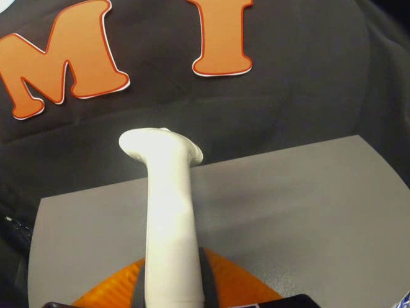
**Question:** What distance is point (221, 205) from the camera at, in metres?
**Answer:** 0.176

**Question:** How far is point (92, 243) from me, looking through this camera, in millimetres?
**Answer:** 144

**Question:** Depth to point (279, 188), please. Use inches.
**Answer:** 7.5

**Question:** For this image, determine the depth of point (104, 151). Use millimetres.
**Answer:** 566

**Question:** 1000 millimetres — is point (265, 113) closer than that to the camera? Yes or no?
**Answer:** Yes.

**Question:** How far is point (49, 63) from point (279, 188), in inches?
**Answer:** 22.4

